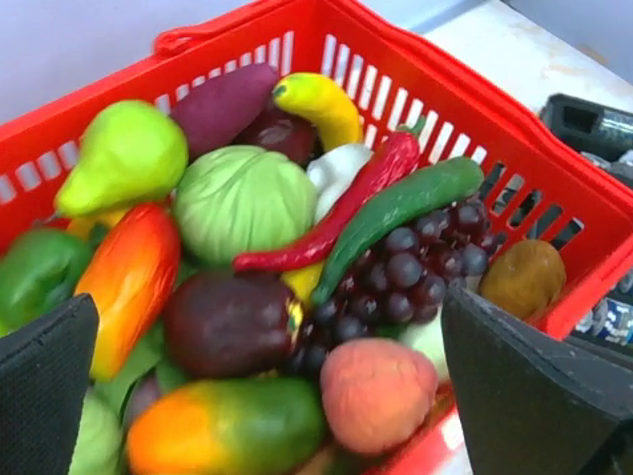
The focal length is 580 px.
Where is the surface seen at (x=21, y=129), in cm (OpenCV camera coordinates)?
(-19.0, -6.9, 35.4)

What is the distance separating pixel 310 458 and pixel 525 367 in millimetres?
252

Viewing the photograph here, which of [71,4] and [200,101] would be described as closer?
[200,101]

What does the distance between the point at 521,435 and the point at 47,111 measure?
35.7 cm

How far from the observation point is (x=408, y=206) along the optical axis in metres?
0.373

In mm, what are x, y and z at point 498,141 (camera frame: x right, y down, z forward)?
(124, -66, 406)

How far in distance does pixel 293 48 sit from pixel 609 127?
399 mm

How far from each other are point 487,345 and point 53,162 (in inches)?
13.88

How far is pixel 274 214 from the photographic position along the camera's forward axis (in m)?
0.379

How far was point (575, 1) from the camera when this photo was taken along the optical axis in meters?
0.891

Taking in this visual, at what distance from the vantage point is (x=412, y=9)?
830 millimetres

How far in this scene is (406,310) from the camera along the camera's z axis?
0.358 metres

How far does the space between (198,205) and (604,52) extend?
2.561 ft

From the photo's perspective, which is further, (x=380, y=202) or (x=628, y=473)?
(x=380, y=202)

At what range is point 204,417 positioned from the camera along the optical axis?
30.9 centimetres

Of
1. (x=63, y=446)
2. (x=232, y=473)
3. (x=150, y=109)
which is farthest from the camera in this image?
(x=150, y=109)

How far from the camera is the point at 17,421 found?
97 mm

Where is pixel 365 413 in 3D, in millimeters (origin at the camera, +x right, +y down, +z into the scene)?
(25, 94, 313)

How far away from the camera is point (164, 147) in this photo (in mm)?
365

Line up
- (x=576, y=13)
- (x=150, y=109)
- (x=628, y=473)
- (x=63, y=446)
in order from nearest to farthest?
(x=628, y=473) → (x=63, y=446) → (x=150, y=109) → (x=576, y=13)

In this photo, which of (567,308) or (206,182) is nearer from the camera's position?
(567,308)

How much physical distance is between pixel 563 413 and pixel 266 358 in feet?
0.851

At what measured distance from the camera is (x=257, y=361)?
336 mm
